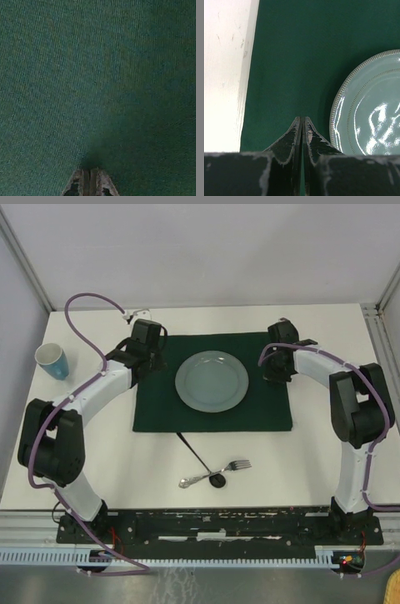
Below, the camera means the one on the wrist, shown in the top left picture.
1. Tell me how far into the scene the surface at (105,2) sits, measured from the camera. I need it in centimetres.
12.8
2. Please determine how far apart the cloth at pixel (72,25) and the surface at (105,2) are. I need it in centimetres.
1.2
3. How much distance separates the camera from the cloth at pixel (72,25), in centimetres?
13.1
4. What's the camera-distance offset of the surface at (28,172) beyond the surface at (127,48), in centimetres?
2.1
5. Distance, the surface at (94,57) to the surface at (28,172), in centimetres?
5.1
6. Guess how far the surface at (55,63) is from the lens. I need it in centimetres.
13.6
